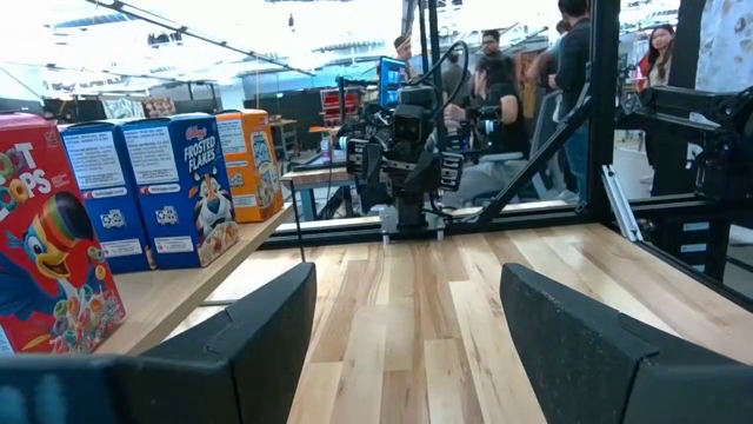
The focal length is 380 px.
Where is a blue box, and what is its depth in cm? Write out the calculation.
Pixel: (173, 146)
Opposite edges: (167, 117), (198, 265)
Apparent span = √((198 − 167)² + (265 − 117)²) = 151 px
Actual span ≈ 11.9 cm
Depth = focal length × actual span / apparent span = 380 × 11.9 / 151 = 29.9 cm
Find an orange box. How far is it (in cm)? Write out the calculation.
Pixel: (247, 141)
Opposite edges: (240, 111), (262, 220)
Apparent span = √((262 − 240)² + (220 − 111)²) = 111 px
Actual span ≈ 11.5 cm
Depth = focal length × actual span / apparent span = 380 × 11.5 / 111 = 39.4 cm
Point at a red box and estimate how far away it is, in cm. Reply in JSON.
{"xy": [61, 304], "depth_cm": 19.2}
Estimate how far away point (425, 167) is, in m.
0.559
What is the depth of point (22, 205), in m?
0.178
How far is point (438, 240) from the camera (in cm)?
74.5
